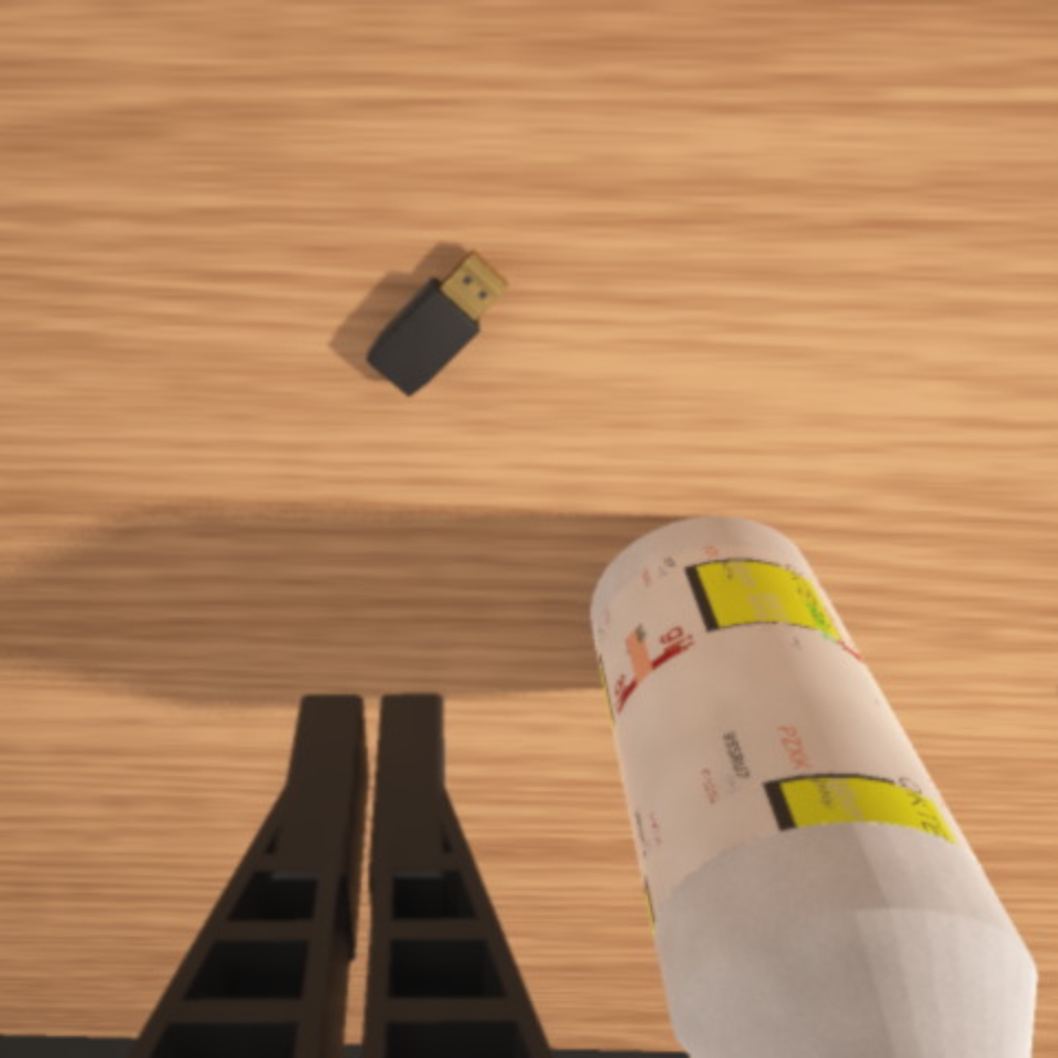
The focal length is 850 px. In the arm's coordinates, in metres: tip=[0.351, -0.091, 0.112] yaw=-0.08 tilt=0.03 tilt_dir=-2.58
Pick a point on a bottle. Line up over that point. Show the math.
Bottle: at (790, 818)
Going straight down, the gripper lands at: (410, 394)
Error right in the image ≈ 0.080 m
Error up in the image ≈ -0.042 m
Image right, in the arm's axes = (cos(yaw), sin(yaw)) = (cos(-0.08), sin(-0.08)) = (0.997, -0.080)
Image up, in the arm's axes = (-sin(yaw), cos(yaw)) = (0.080, 0.997)
Move = error right × image right + error up × image up = 0.080 × (0.997, -0.080) + (-0.042) × (0.080, 0.997) = (0.076, -0.048) m
New position = tip + move = (0.351, -0.091) + (0.076, -0.048) = (0.427, -0.139) m
Length of the move = √(0.076² + (-0.048)²) = 0.090 m
Lined up already (within 0.02 m)? 0.090 ≥ 0.02, so no
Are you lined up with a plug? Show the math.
Plug: at (435, 325)
Going straight down, the gripper lands at: (410, 394)
Error right in the image ≈ 0.007 m
Error up in the image ≈ 0.024 m
Image right, in the arm's axes = (cos(yaw), sin(yaw)) = (cos(-0.08), sin(-0.08)) = (0.997, -0.080)
Image up, in the arm's axes = (-sin(yaw), cos(yaw)) = (0.080, 0.997)
Move = error right × image right + error up × image up = 0.007 × (0.997, -0.080) + 0.024 × (0.080, 0.997) = (0.009, 0.023) m
New position = tip + move = (0.351, -0.091) + (0.009, 0.023) = (0.360, -0.068) m
Length of the move = √(0.009² + 0.023²) = 0.025 m
Lined up (within 0.02 m)? 0.025 ≥ 0.02, so no
